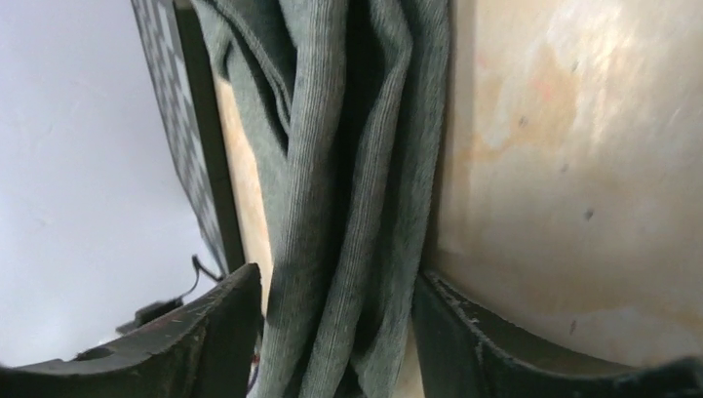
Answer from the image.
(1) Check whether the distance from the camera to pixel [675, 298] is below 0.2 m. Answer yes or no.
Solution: Yes
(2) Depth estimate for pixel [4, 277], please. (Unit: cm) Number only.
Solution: 67.0
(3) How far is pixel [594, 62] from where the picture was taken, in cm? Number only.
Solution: 7.7
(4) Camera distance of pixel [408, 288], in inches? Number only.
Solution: 5.4
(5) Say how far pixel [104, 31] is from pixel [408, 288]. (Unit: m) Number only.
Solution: 0.695
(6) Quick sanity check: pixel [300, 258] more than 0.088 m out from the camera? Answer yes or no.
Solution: Yes
